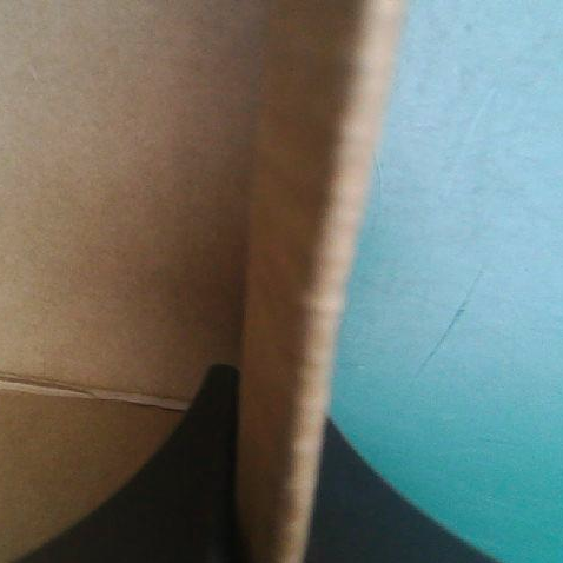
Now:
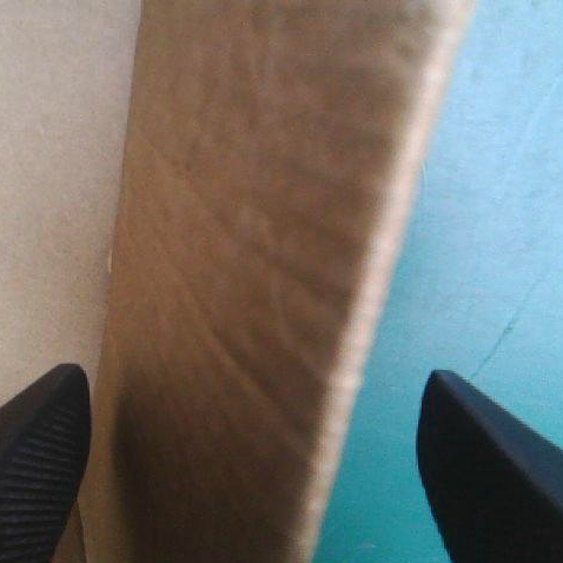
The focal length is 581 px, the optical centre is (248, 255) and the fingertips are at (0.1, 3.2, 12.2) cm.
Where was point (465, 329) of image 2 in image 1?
[422, 311]
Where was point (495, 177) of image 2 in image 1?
[441, 175]
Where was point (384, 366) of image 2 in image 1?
[352, 347]
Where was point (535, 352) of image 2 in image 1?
[484, 331]
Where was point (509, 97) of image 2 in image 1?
[450, 107]
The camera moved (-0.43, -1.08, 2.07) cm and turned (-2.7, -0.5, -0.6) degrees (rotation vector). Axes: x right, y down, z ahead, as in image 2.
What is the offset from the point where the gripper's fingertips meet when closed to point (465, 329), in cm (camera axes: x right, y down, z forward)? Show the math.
Match in image 1: (422, 311)
Lens distortion: small
Corrected for the turn = (422, 311) rotated by (2.7, 0.5, 0.6) degrees = (426, 285)
Shift in y = 285 - 329 = -44 px
Pixels from centre = 285 - 255 = 30 px
Depth = (focal length * move down - pixels from centre * move ahead) / shift = (581 * (-1.08) - 30 * 2.07) / (-44) = (-627.48 - 62.1) / (-44) = -689.58 / (-44) = 15.7 cm
Right of the camera = (x - centre x) * depth / focal length = (465 - 248) * 15.7 / 581 = 5.9 cm
Down from the camera = (y - centre y) * depth / focal length = (329 - 255) * 15.7 / 581 = 2.0 cm
Offset = (right, down, depth) - fingertips = (5.9, 2.0, 15.7) - (0.1, 3.2, 12.2) = (5.8, -1.2, 3.5) cm
Between the fingers? no
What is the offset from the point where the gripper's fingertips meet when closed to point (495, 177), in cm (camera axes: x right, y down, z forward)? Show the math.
Match in image 1: (441, 175)
Lens distortion: small
Corrected for the turn = (441, 175) rotated by (2.7, 0.5, 0.6) degrees = (449, 149)
Shift in x = 449 - 495 = -46 px
Pixels from centre = 449 - 248 = 201 px
Depth = (focal length * move right - pixels from centre * move ahead) / shift = (581 * (-0.43) - 201 * 2.07) / (-46) = (-249.83 - 416.07) / (-46) = -665.9 / (-46) = 14.5 cm
Right of the camera = (x - centre x) * depth / focal length = (495 - 248) * 14.5 / 581 = 6.2 cm
Down from the camera = (y - centre y) * depth / focal length = (177 - 255) * 14.5 / 581 = -1.9 cm
Offset = (right, down, depth) - fingertips = (6.2, -1.9, 14.5) - (0.1, 3.2, 12.2) = (6.1, -5.1, 2.3) cm
Between the fingers? no
